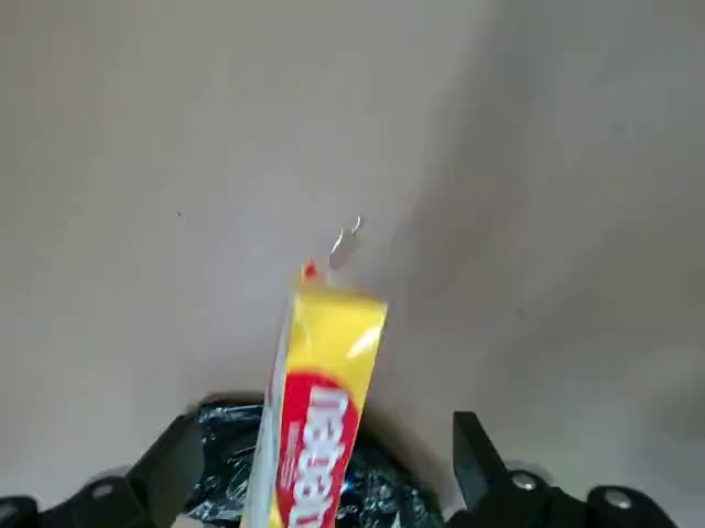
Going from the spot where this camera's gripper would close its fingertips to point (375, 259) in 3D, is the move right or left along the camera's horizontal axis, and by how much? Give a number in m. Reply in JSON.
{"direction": "right", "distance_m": 0.032}

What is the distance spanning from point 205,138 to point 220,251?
0.130 metres

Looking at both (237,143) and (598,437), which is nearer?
(237,143)

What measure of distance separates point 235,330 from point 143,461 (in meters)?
0.451

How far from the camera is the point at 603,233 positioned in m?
0.421

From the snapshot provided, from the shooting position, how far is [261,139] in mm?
436

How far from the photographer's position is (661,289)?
1.428ft

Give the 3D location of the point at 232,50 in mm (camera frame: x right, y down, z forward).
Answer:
(-115, -206, 403)

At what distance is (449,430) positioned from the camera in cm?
56.3

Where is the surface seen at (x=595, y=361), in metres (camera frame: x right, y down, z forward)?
(0.275, 0.109, 0.483)

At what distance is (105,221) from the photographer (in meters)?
0.510

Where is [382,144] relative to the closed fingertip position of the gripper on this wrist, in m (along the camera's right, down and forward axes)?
(0.037, -0.174, 0.263)

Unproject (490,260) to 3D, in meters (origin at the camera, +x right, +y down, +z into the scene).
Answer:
(0.145, -0.006, 0.452)

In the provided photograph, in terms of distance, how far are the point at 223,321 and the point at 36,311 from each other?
28.2 centimetres

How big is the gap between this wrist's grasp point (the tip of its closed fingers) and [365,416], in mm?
446

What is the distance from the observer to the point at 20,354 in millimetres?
638

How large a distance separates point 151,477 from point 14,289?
63.1 cm

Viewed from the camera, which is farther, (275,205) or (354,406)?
(275,205)

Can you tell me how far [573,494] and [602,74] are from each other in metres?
0.529

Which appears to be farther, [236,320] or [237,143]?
[236,320]

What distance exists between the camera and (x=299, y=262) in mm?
490

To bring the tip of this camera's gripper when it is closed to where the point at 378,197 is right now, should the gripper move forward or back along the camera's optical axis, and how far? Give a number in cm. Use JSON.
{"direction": "forward", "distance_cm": 28.7}

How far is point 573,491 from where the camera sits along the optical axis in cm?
57.3

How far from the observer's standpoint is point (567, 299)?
45.7 centimetres

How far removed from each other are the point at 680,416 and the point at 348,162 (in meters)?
0.483

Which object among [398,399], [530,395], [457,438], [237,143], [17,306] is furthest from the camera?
[17,306]

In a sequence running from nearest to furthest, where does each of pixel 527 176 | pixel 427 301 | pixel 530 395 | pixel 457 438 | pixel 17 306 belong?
pixel 457 438
pixel 527 176
pixel 427 301
pixel 530 395
pixel 17 306
